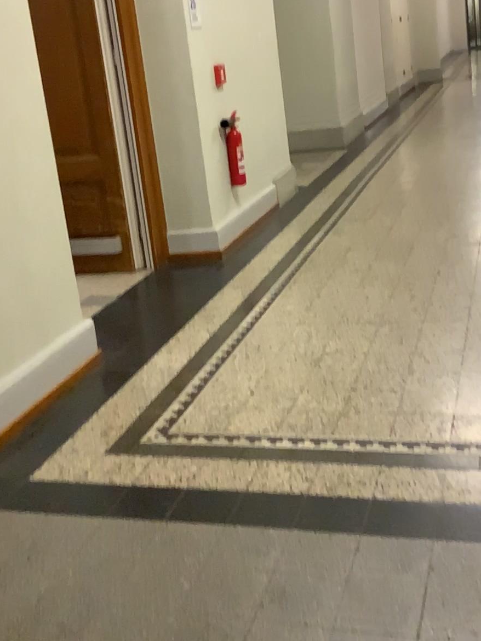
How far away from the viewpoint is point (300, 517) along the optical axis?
2.72 meters

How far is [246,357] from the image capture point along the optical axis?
161 inches

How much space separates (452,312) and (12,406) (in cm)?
215

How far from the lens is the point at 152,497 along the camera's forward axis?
294cm

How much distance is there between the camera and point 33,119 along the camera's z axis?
3.70 meters

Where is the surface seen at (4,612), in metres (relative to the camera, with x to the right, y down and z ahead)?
(-0.63, 0.77, 2.41)

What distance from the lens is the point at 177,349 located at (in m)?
4.29

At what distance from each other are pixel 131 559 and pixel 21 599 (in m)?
0.33

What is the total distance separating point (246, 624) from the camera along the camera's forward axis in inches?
88.9

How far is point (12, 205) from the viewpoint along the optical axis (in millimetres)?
3540

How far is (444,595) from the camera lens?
2272mm

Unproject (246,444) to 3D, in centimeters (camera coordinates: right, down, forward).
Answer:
(2, 44, 322)

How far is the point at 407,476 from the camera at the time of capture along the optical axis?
9.38ft

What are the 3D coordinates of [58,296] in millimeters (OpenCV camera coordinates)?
(-814, -110, 3894)
